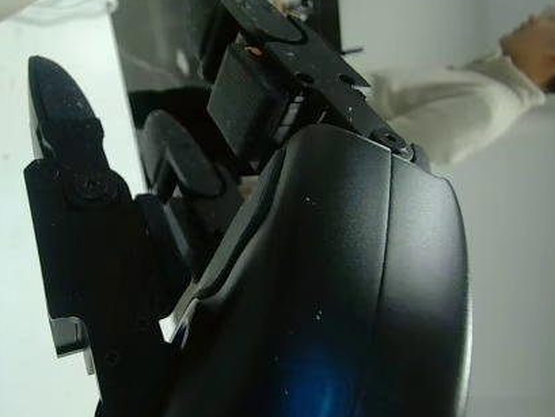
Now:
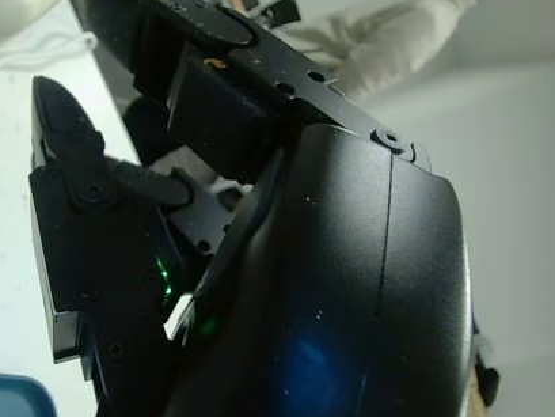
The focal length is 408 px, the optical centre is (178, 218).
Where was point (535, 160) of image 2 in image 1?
[530, 212]
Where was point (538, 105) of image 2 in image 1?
[547, 158]
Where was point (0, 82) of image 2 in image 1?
[4, 33]
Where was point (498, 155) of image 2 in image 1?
[496, 198]
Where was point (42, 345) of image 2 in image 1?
out of view
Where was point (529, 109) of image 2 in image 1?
[538, 160]
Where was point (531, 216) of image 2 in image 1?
[512, 264]
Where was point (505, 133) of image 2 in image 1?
[509, 179]
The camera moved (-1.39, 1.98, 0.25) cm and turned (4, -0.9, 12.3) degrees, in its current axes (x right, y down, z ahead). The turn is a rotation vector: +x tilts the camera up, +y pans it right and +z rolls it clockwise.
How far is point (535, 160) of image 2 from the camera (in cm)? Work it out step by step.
In image 1: (530, 212)
Lens distortion: small
Without the rotation = (530, 212) rotated by (-4, 0.9, -12.3) degrees = (533, 164)
Shift in y = 164 - 160 = 4 px, too small to triangulate
Estimated depth ≈ 282.4 cm
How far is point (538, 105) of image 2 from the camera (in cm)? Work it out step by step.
In image 1: (547, 158)
Lens distortion: too large to triangulate
Estimated depth ≈ 276.5 cm
